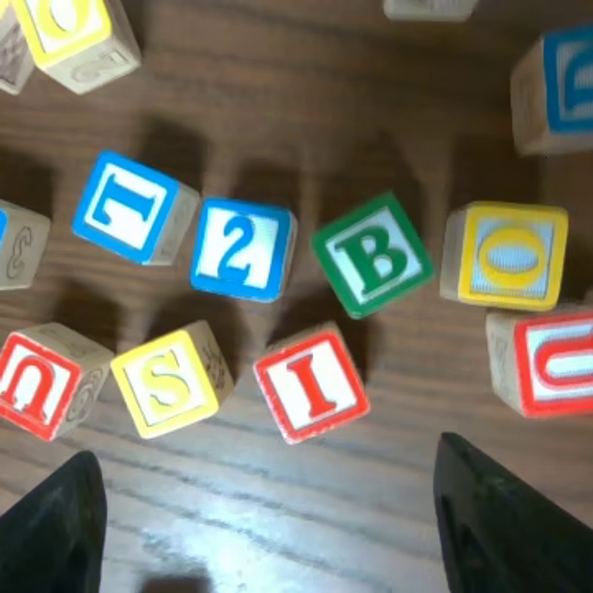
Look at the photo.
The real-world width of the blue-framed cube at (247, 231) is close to 3.1 centimeters.
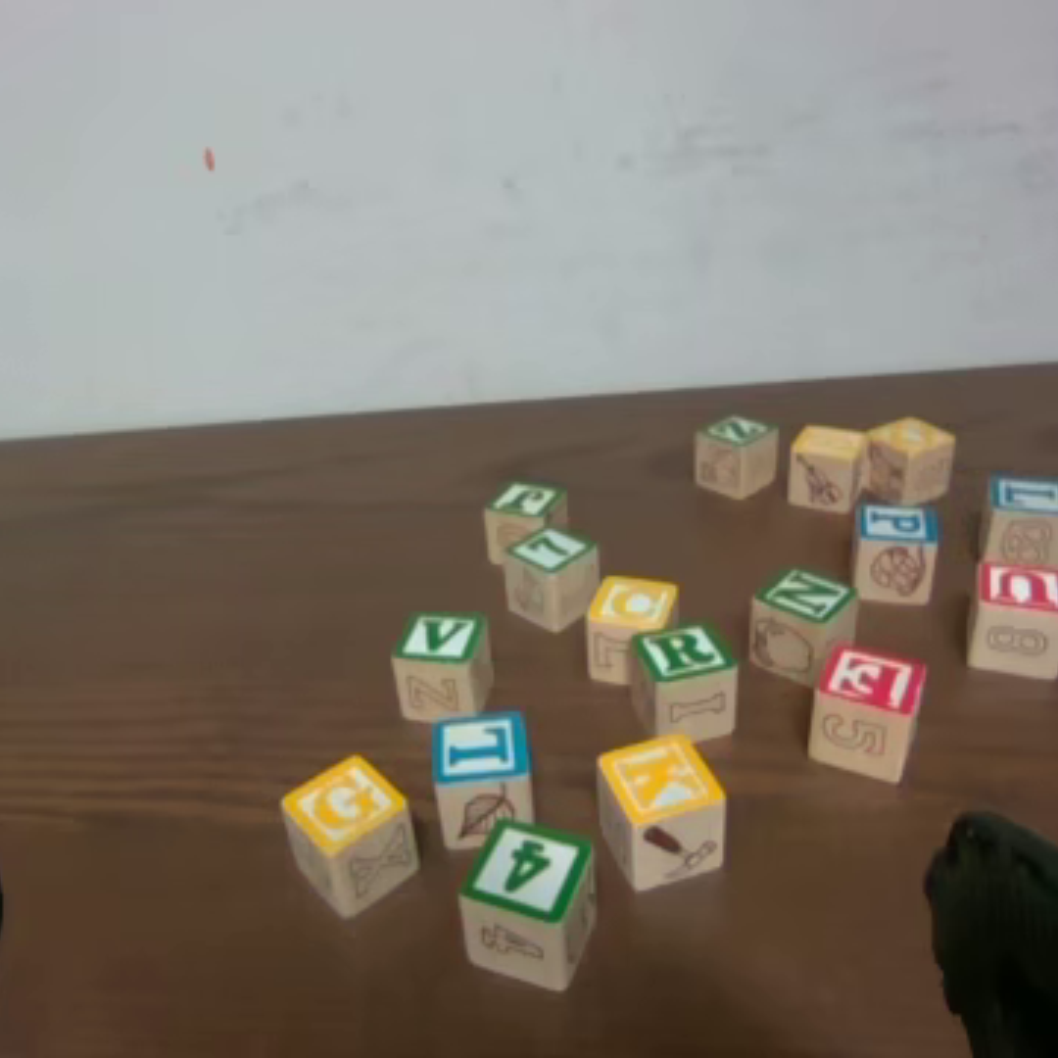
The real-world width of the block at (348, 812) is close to 3.8 centimeters.
